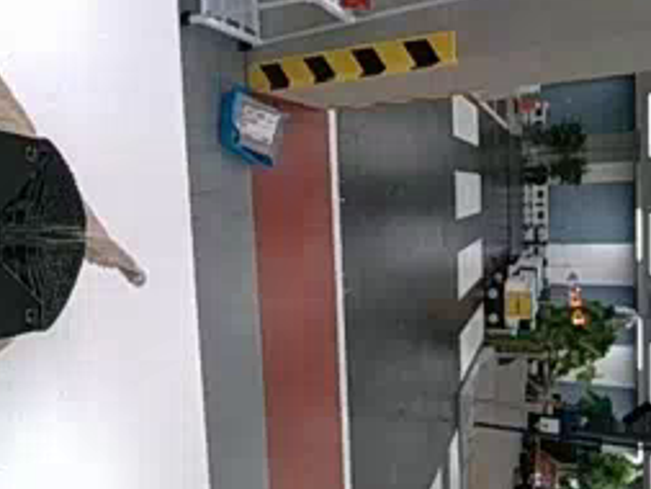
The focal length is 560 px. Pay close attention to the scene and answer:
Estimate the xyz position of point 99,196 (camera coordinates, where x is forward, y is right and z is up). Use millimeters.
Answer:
(417, -176, 37)

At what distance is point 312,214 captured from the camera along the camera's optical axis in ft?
9.14

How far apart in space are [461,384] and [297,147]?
4923 mm

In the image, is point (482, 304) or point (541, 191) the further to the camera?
point (541, 191)

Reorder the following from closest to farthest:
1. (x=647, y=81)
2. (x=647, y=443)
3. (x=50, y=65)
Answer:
(x=50, y=65)
(x=647, y=443)
(x=647, y=81)

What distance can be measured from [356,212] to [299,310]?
0.97 m

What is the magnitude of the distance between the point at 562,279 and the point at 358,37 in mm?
13768

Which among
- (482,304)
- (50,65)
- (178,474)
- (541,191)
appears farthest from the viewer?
(541,191)

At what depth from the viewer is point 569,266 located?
14.37 meters

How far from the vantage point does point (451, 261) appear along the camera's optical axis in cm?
621.5

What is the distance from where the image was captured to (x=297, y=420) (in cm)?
259.8

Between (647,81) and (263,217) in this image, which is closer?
(263,217)

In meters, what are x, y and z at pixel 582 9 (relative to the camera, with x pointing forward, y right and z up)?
(1.710, 0.760, 0.702)

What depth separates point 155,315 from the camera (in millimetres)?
478

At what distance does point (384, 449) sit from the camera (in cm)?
391.5

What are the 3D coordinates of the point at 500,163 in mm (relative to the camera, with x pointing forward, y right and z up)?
(10744, 3242, 1525)

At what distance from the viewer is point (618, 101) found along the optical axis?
13.47 meters

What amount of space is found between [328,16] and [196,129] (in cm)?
62.5

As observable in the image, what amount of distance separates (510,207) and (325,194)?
10.15 metres

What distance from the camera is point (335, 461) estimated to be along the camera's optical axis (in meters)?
3.06

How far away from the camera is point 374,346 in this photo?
3699 mm

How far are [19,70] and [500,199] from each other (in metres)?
10.92
